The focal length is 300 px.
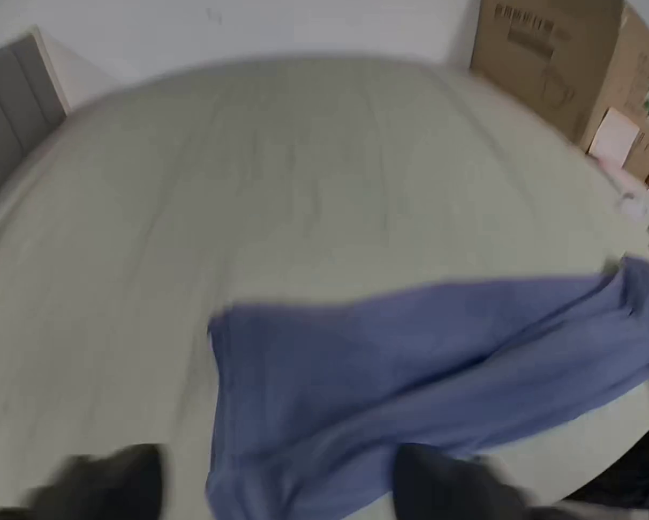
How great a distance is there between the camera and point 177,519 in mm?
132

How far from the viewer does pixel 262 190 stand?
36.9 cm

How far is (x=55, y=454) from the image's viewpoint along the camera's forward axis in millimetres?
142

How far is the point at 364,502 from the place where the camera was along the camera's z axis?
0.148 meters

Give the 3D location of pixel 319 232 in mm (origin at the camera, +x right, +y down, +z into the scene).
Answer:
(-4, -29, 320)

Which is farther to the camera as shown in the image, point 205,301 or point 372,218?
point 372,218

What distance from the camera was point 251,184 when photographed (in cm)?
37.7

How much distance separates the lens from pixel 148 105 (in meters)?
0.666

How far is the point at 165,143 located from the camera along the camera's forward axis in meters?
0.479

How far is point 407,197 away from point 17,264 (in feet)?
1.797

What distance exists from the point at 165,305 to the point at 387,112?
54.2cm

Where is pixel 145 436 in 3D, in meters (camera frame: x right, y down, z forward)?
(-0.130, 0.127, 0.170)

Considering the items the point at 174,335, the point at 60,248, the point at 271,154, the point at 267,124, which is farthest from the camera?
the point at 267,124

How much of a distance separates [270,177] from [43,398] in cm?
36.2

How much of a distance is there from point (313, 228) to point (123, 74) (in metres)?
1.014

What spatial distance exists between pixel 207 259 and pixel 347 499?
24.5cm

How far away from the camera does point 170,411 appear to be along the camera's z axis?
0.186 meters

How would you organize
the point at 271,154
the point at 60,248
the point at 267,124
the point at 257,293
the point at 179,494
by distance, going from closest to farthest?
the point at 179,494, the point at 257,293, the point at 60,248, the point at 271,154, the point at 267,124

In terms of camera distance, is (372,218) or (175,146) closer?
(372,218)

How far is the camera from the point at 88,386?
0.189 metres

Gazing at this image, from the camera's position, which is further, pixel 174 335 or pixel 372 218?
pixel 372 218

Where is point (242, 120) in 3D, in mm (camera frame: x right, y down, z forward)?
(-142, -266, 526)

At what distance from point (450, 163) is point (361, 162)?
0.479 ft
